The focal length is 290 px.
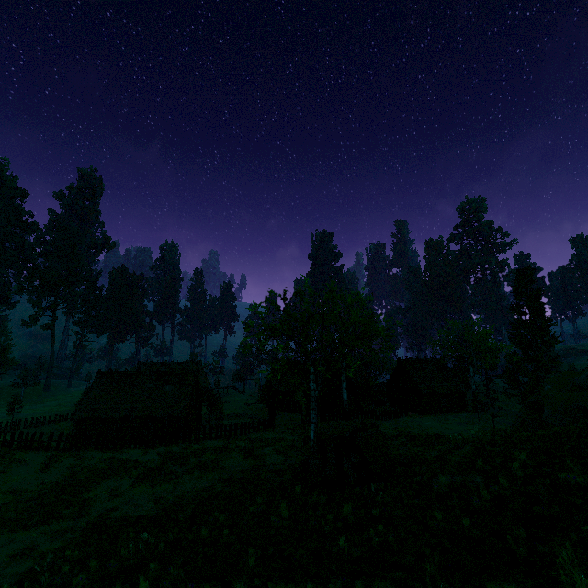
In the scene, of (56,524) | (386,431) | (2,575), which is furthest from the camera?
(386,431)

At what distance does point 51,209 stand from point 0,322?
99.4ft

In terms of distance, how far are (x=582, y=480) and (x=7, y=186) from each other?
337 ft

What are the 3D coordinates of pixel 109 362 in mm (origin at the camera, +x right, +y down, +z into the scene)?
(-45700, 16981, 72938)

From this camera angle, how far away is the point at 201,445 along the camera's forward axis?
25375 millimetres

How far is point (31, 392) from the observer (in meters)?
57.9

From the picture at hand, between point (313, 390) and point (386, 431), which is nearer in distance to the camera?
point (313, 390)

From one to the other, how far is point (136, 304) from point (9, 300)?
2742 cm

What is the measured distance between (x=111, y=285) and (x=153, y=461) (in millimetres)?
69373

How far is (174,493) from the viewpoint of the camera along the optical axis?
15789 mm

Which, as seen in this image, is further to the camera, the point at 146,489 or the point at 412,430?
the point at 412,430

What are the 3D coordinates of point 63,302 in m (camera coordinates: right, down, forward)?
(-51.27, 1.94, 65.50)

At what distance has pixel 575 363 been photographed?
6875 cm

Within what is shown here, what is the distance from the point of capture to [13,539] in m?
12.5

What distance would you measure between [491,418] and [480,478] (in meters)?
37.8

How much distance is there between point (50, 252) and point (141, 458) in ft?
208

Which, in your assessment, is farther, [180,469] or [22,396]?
[22,396]

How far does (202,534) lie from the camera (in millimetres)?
8898

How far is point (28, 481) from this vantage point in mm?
17688

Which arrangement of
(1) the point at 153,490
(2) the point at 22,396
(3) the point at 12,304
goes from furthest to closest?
(3) the point at 12,304, (2) the point at 22,396, (1) the point at 153,490

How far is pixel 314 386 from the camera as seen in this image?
16.9 meters

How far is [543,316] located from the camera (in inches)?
1981

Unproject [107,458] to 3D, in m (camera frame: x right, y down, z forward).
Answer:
(-13.55, 12.01, 21.41)
